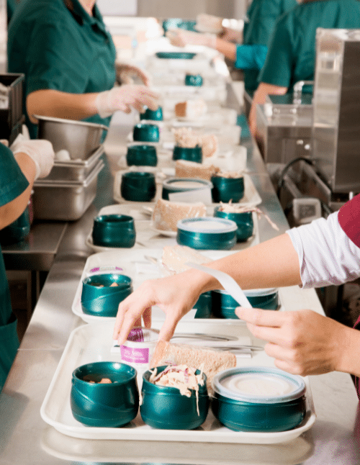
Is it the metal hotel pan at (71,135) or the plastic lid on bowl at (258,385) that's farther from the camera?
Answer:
the metal hotel pan
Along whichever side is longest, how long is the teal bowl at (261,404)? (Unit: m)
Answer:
0.13 metres
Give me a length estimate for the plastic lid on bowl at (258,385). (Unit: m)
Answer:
0.14 metres
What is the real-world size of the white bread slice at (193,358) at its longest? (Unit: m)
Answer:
0.13 metres
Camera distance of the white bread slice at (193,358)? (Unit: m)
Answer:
1.45 metres
